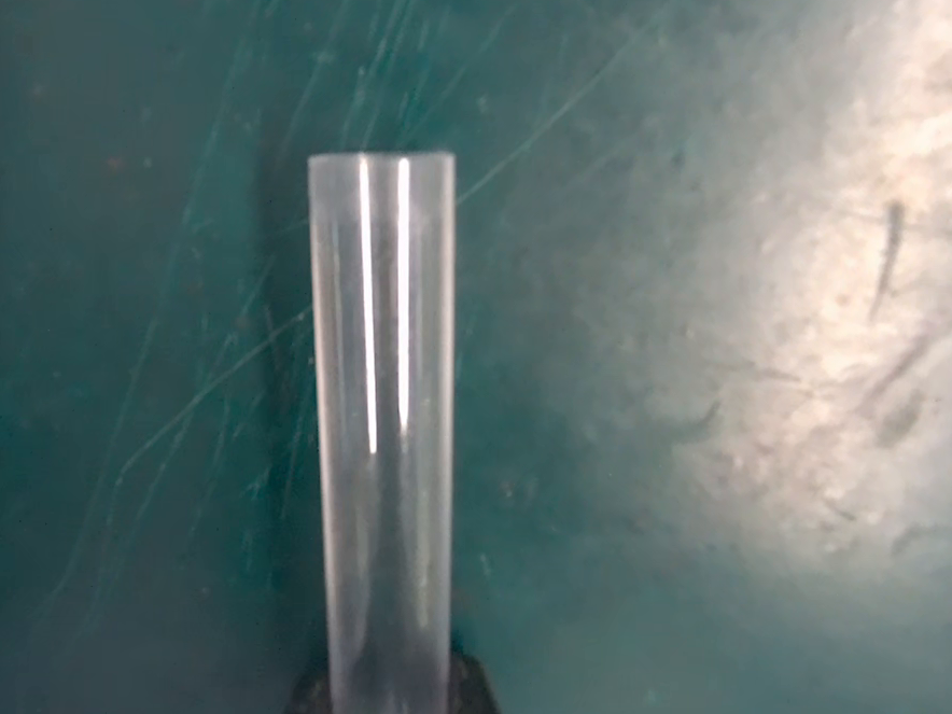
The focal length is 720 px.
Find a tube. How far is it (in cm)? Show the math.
Location: (376, 196)
Edge pixels: (323, 507), (450, 507)
Apparent size = 450 - 323 = 127 px
Physical size ≈ 1.5 cm
Distance = focal length * physical size / apparent size = 720 * 1.5 / 127 = 8.5 cm
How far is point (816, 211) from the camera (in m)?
0.079
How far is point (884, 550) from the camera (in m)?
0.087
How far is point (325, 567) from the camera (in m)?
0.089
